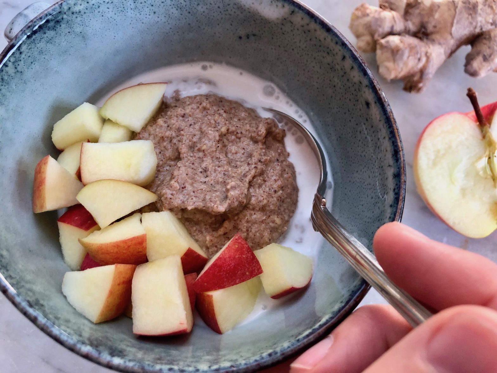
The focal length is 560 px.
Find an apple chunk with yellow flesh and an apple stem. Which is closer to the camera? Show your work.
Apple chunk with yellow flesh: at (160, 299), depth ≈ 24.5 cm
Apple stem: at (476, 108), depth ≈ 30.1 cm
Comparison: 24.5 < 30.1
Answer: apple chunk with yellow flesh
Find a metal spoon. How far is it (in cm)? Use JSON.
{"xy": [353, 244], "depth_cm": 23.7}
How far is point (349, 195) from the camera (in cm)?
28.2
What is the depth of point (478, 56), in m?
0.32
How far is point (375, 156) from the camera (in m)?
0.26
